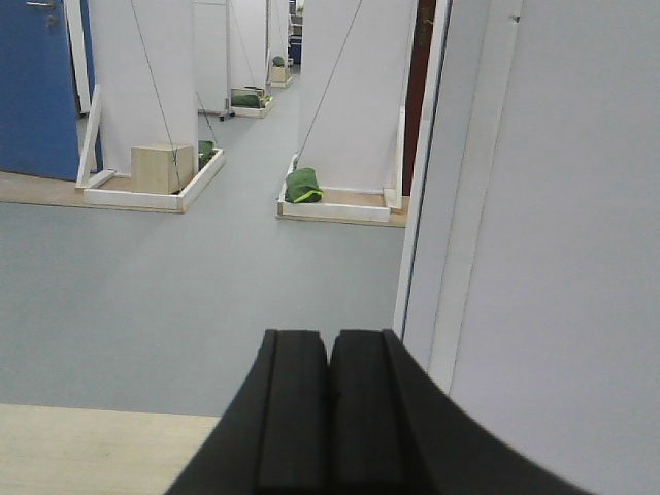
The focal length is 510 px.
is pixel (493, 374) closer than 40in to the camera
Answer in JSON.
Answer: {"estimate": true}
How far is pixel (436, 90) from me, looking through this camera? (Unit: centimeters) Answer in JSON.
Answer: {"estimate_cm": 48.1}
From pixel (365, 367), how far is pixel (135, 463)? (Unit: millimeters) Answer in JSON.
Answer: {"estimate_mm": 1316}
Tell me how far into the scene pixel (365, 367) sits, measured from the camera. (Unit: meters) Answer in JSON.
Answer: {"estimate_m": 0.096}
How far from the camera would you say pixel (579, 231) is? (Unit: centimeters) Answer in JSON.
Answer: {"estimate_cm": 53.2}
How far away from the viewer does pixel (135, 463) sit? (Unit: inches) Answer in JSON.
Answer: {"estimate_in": 47.6}
